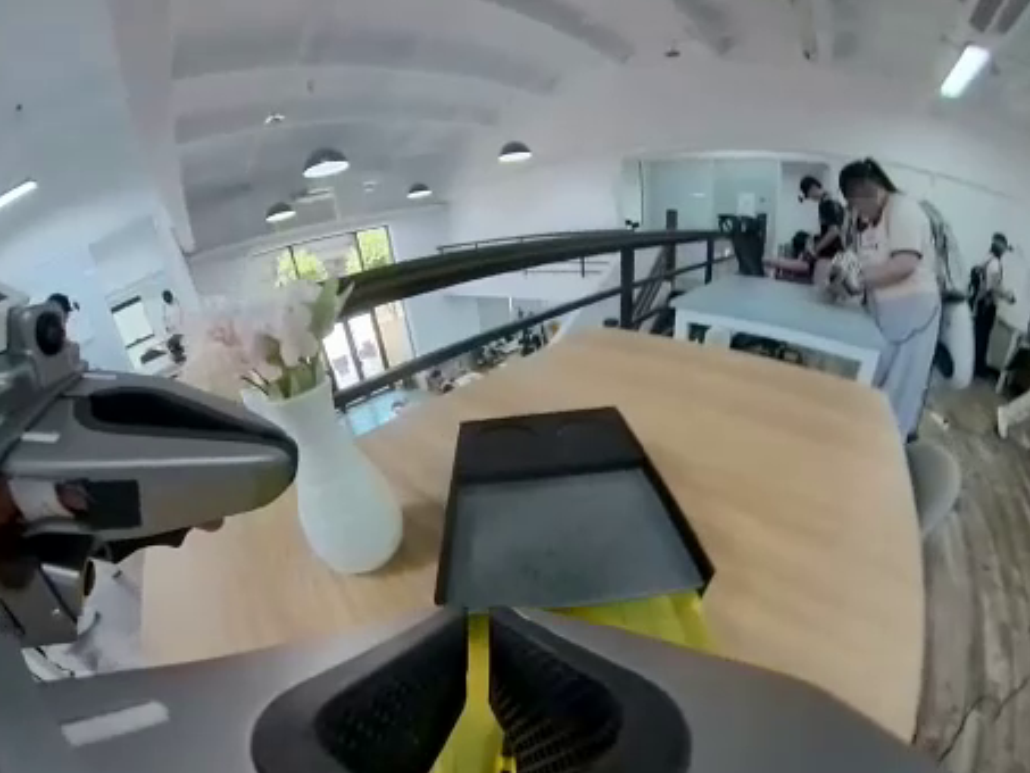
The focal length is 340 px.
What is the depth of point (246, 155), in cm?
389.7
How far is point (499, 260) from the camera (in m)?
0.87
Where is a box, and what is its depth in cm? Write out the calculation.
Location: (560, 514)
Edges: (444, 520), (675, 501)
Span in pixels = sqrt((675 - 444)^2 + (520 - 501)^2) = 232 px
Physical span ≈ 20.7 cm
Depth = focal length * physical span / span in pixels = 340 * 20.7 / 232 = 30.3 cm
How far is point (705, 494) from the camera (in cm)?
37.0
